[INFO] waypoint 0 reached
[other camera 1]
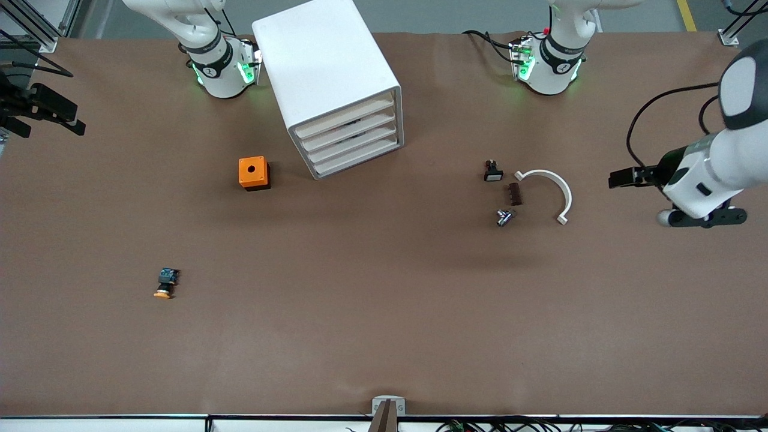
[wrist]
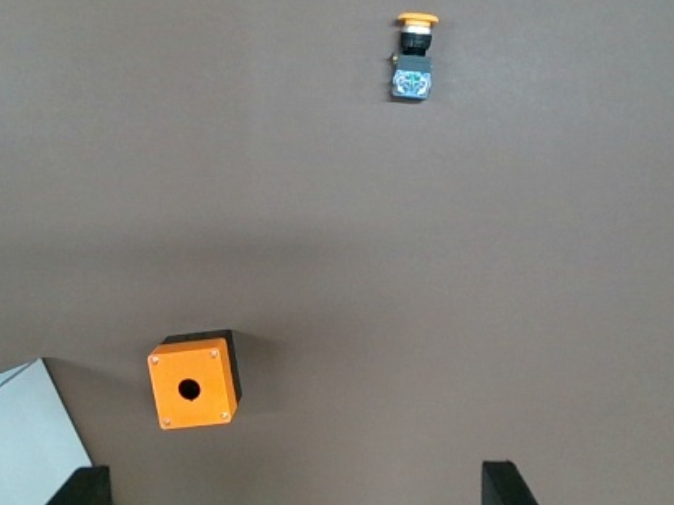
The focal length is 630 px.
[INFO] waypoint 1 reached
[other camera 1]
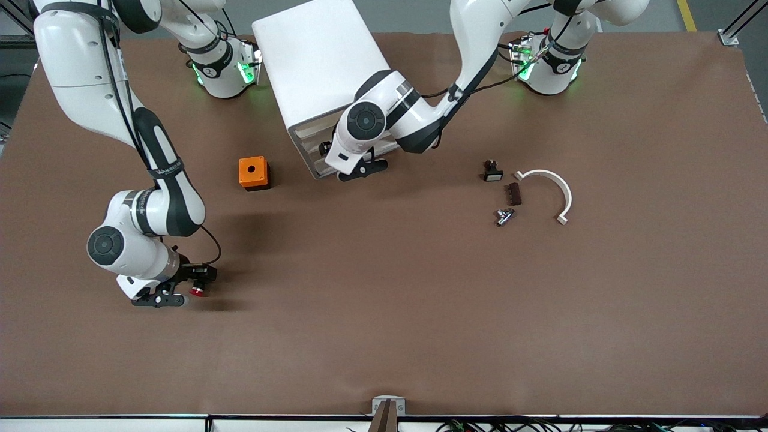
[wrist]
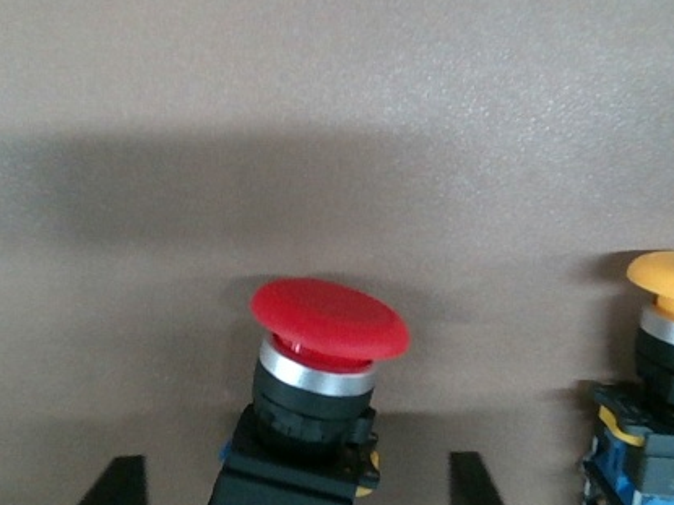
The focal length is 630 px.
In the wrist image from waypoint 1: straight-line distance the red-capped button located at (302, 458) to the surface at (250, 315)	4.1 centimetres
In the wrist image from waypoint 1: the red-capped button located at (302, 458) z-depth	15.0 centimetres
